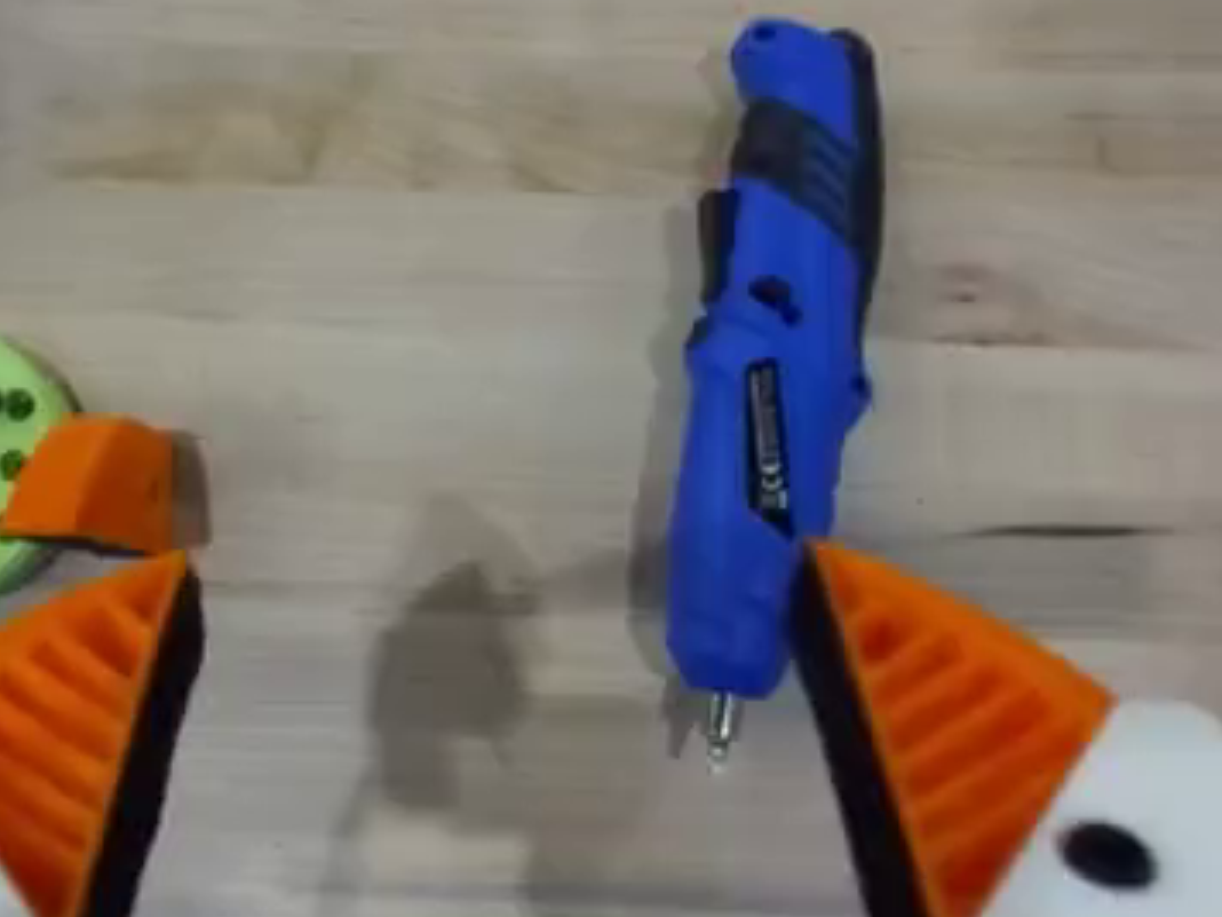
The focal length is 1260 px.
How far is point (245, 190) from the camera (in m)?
0.415
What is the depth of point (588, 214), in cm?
40.9
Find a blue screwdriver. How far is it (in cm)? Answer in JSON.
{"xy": [791, 214], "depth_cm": 36.8}
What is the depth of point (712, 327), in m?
0.369
